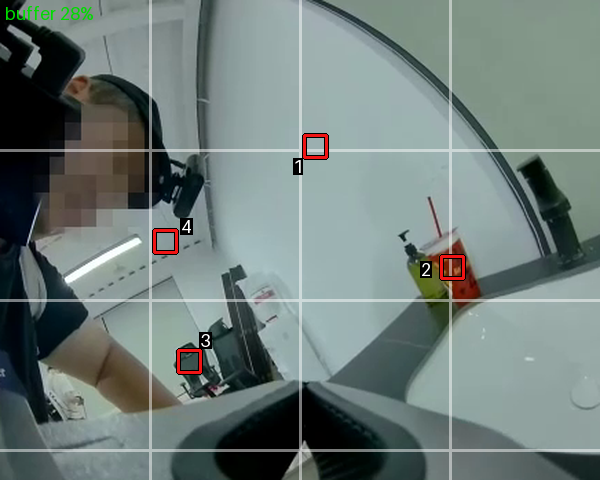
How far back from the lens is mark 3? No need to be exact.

2.5 m

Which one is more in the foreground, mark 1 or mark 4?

mark 1

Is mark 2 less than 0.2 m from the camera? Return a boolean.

false

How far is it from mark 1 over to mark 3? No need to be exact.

3.2 m

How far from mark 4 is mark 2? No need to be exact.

4.0 m

